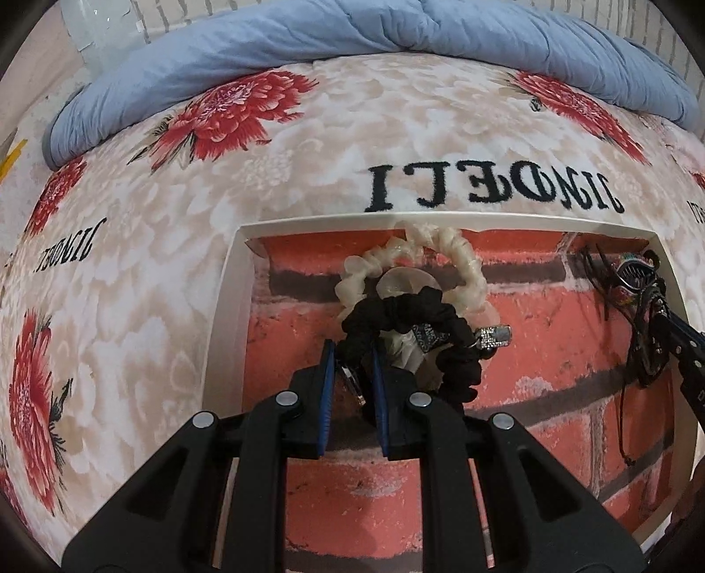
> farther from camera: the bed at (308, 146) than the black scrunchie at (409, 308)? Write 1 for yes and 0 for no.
1
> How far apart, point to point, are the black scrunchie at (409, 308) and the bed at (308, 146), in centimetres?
Somewhere around 18.8 cm.
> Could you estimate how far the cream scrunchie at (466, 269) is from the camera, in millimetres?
Around 110 mm.
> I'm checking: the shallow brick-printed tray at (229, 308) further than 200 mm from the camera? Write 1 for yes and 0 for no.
0
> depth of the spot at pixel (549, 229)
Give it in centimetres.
The spot at pixel (549, 229) sits about 13.4 cm away.
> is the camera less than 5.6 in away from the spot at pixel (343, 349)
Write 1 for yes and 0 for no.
1
